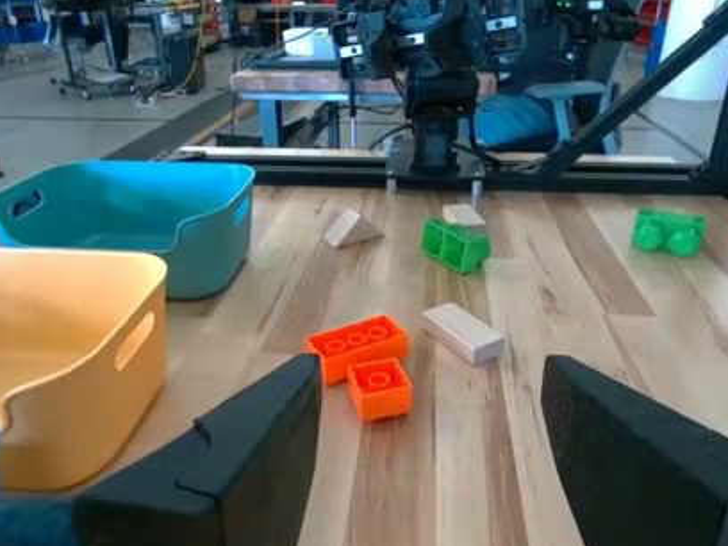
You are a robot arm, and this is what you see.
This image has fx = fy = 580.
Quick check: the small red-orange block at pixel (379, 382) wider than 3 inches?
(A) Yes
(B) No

B

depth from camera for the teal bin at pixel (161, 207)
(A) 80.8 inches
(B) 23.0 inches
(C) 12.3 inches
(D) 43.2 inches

B

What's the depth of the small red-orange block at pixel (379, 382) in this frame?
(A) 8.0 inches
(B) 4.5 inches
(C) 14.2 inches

C

